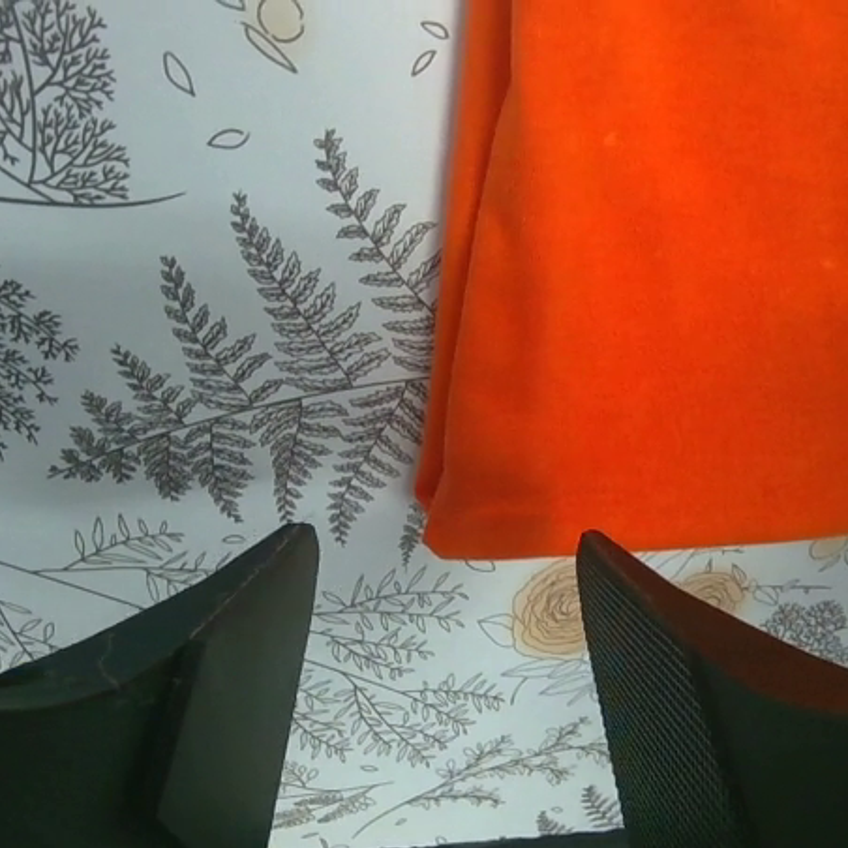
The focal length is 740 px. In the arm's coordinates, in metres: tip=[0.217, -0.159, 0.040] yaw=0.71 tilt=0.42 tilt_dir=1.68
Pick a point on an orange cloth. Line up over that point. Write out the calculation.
Orange cloth: pixel (751, 308)
Going straight down, the gripper lands at: (415, 483)
Error right in the picture ≈ 0.066 m
Error up in the picture ≈ 0.042 m
Picture right, in the arm's axes = (cos(yaw), sin(yaw)) = (cos(0.71), sin(0.71)) = (0.758, 0.652)
Picture up, in the arm's axes = (-sin(yaw), cos(yaw)) = (-0.652, 0.758)
Move = error right * picture right + error up * picture up = 0.066 * (0.758, 0.652) + 0.042 * (-0.652, 0.758) = (0.023, 0.075) m
New position = tip + move = (0.217, -0.159) + (0.023, 0.075) = (0.240, -0.084) m
Length of the move = sqrt(0.023^2 + 0.075^2) = 0.078 m
Lined up to begin with (within 0.02 m)? 0.078 >= 0.02, so no
